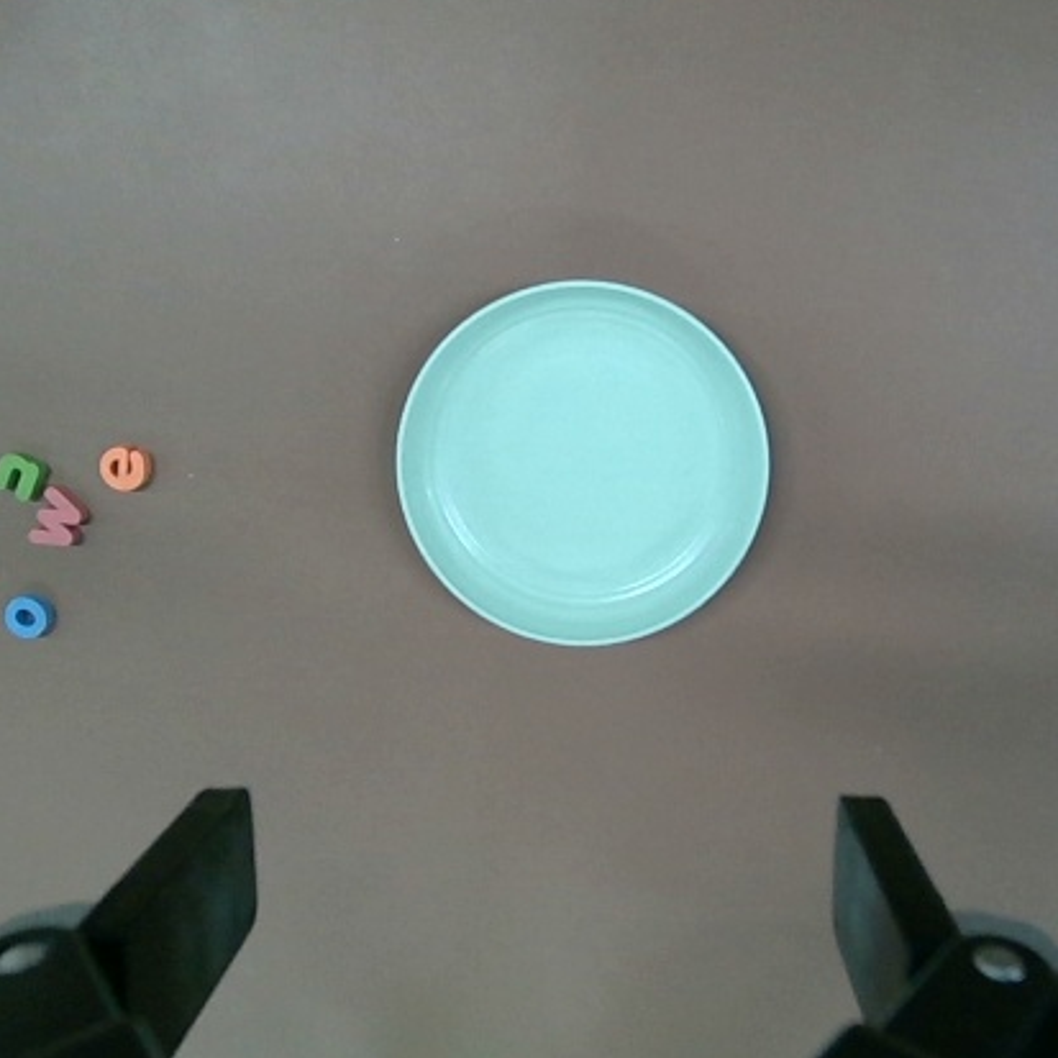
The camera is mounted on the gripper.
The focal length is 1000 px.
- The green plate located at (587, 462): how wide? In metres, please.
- roughly 0.202 metres
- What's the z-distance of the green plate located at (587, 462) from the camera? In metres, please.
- roughly 0.549 metres
